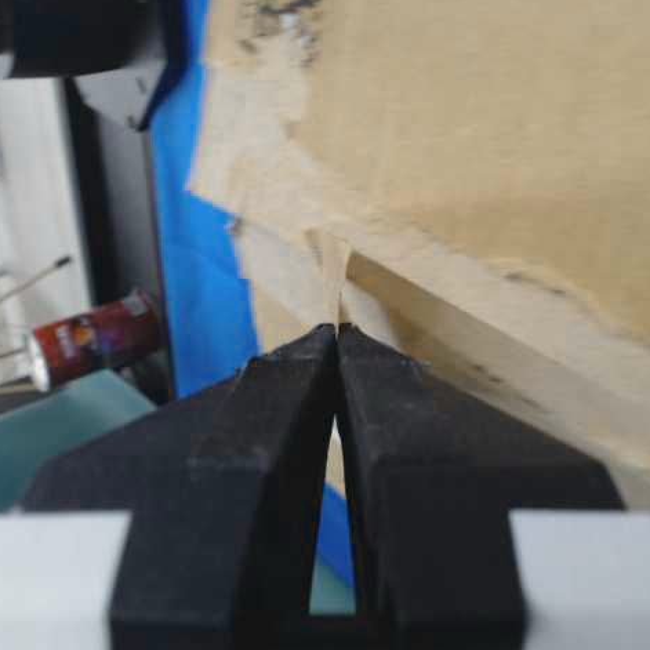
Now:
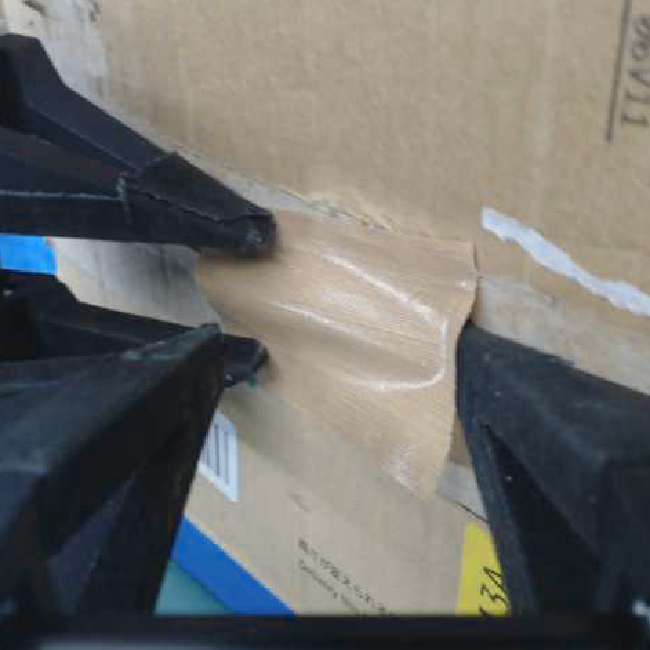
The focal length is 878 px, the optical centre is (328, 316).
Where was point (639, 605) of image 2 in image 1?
on the gripper
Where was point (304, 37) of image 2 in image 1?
[535, 123]
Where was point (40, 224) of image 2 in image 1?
moved
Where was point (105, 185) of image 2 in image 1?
moved
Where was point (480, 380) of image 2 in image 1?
on the gripper
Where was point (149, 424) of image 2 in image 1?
on the gripper
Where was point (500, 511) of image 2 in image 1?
on the gripper
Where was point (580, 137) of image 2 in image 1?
out of view
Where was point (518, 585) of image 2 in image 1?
on the gripper
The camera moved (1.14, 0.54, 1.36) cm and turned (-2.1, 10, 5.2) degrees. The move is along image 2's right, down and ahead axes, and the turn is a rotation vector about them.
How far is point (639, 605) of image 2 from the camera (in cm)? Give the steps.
Match in image 1: it moves with the camera, so can't triangulate
Depth ≈ 8.4 cm
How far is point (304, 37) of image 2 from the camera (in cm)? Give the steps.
Match in image 1: (535, 123)
Lens distortion: small
Without the rotation = (535, 123) rotated by (2.1, -10, -5.2) degrees = (360, 83)
Shift in x = 360 - 304 = 56 px
Pixels from centre = 360 - 328 = 32 px
Depth = (focal length * move right - pixels from centre * move ahead) / shift = (878 * 1.14 - 32 * 1.36) / 56 = (1000.92 - 43.52) / 56 = 957.4 / 56 = 17.1 cm
